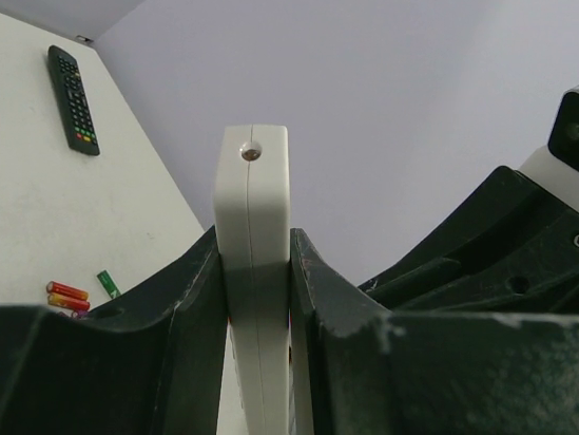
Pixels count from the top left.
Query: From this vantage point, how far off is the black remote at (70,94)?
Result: 23.3 in
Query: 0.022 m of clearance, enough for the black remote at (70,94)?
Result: no
